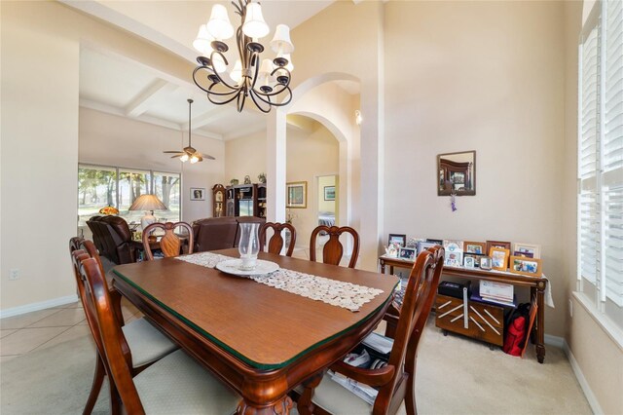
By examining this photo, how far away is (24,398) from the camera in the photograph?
5.08 feet

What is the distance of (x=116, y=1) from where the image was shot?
2.24 m

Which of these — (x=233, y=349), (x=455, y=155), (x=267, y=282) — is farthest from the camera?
(x=455, y=155)

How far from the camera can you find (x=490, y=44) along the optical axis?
2408mm

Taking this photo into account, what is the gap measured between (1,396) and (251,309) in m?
1.94

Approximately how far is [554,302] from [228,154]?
8.19 m

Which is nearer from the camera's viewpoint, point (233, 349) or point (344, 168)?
point (233, 349)

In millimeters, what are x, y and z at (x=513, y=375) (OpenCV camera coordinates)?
(1450, 1205, 1788)

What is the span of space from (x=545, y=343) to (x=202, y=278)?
2909 mm

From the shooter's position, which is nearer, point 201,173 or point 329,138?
point 329,138

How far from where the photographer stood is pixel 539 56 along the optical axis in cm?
220

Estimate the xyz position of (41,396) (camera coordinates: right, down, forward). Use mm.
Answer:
(-1708, 1191, 1575)

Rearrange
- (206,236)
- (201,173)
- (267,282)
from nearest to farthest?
(267,282), (206,236), (201,173)

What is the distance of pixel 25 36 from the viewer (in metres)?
2.78

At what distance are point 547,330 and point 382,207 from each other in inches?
72.1

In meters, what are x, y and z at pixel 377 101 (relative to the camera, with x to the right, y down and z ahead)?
(0.77, -1.23, 2.90)

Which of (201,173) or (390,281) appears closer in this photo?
(390,281)

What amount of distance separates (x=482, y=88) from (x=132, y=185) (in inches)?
290

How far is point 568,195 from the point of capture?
2.01 metres

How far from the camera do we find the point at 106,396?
1577mm

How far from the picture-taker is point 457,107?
2.56 m

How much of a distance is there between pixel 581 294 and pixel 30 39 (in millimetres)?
5757

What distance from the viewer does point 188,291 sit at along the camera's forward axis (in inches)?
48.1
